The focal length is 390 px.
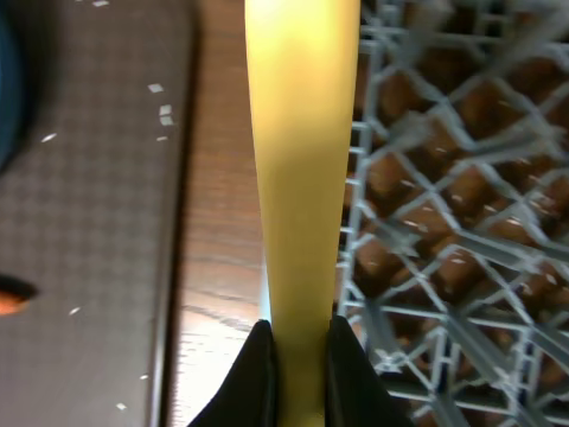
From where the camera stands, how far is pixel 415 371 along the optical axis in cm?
25.0

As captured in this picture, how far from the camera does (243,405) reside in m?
0.06

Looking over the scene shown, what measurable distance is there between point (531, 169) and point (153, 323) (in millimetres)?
275

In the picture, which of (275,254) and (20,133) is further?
(20,133)

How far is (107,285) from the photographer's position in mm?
282

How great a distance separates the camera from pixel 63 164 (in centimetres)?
28.0

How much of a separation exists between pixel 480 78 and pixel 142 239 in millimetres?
249

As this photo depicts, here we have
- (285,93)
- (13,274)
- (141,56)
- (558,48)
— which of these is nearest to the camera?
(285,93)

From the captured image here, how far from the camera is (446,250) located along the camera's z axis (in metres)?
0.24

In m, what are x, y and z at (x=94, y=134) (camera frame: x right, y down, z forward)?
(-0.136, -0.056, 0.276)

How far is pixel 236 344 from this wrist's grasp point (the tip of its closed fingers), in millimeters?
194

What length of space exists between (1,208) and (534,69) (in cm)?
37.9

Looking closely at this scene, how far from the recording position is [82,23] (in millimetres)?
272

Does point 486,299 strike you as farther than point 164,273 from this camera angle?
No

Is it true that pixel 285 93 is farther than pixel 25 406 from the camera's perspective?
No

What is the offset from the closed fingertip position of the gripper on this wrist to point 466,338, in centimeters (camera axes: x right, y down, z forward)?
(10.1, 3.6, 11.9)

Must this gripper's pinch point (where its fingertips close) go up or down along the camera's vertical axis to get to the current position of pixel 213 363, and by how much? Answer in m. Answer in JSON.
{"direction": "down", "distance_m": 0.074}

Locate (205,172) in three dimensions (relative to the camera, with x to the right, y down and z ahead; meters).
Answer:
(-0.055, -0.029, 0.271)

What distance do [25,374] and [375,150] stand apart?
30.6 centimetres

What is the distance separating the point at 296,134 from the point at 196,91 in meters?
0.22

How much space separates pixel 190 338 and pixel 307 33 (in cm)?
25.6

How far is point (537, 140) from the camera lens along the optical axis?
0.755ft

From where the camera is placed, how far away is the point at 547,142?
0.755ft

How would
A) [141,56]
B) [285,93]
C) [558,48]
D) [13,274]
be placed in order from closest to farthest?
[285,93]
[558,48]
[141,56]
[13,274]

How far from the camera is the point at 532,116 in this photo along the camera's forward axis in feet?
0.76

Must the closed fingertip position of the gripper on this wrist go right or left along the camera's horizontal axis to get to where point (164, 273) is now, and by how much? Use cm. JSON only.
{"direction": "left", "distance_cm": 8.7}

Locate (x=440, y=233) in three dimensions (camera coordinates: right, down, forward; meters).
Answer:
(0.102, 0.013, 0.249)
